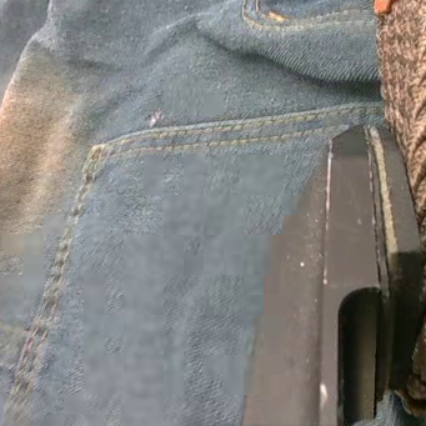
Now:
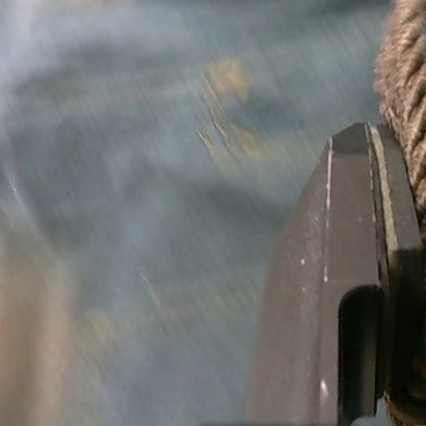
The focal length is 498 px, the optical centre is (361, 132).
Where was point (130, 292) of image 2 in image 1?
[130, 126]
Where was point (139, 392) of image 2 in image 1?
[112, 208]
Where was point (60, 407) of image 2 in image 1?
[39, 201]
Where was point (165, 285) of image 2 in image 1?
[163, 128]
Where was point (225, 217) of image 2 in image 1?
[234, 87]
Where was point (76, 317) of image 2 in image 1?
[75, 133]
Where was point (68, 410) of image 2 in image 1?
[45, 205]
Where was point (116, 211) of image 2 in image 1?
[140, 54]
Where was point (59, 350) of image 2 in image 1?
[52, 155]
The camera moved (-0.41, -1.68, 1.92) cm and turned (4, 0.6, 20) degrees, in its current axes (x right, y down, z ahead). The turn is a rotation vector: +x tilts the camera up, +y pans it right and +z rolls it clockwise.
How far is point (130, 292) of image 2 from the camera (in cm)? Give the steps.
Match in image 1: (130, 126)
Lens distortion: small
Corrected for the turn = (130, 126) rotated by (-4, -0.6, -20) degrees = (140, 241)
Disparity in y = 241 - 292 = -51 px
Pixels from centre = 241 - 132 = 109 px
Depth = (focal length × move down - pixels from centre × move ahead) / disparity = (498 × (-1.68) - 109 × 1.92) / (-51) = (-836.64 - 209.28) / (-51) = -1045.92 / (-51) = 20.5 cm
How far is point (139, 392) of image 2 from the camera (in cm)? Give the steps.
Match in image 1: (112, 208)
Lens distortion: too large to triangulate
Depth ≈ 18.3 cm
